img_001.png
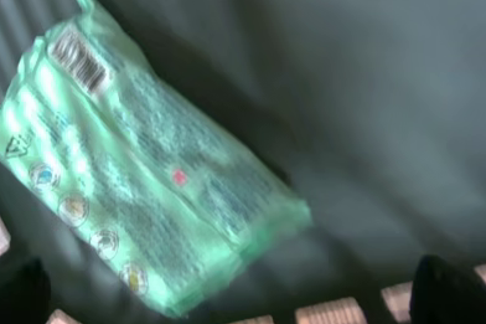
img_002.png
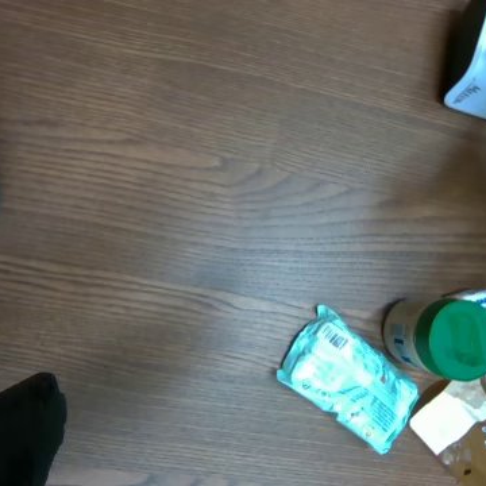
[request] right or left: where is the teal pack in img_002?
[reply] right
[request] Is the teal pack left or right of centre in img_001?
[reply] left
